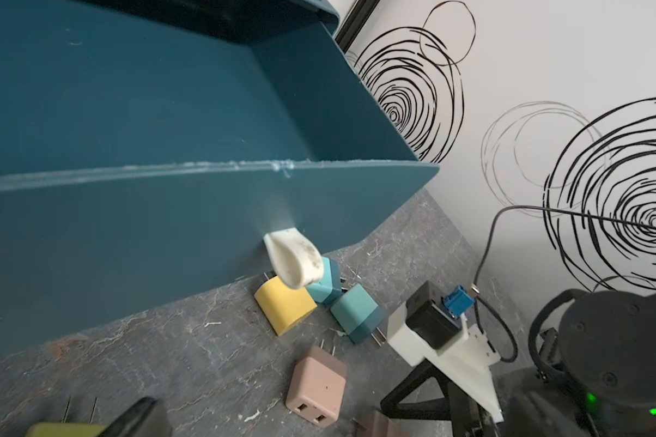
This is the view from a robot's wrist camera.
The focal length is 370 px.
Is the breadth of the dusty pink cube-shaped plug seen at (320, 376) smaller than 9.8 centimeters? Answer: Yep
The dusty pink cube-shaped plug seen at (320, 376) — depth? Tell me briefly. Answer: Looks like 30.0 centimeters.
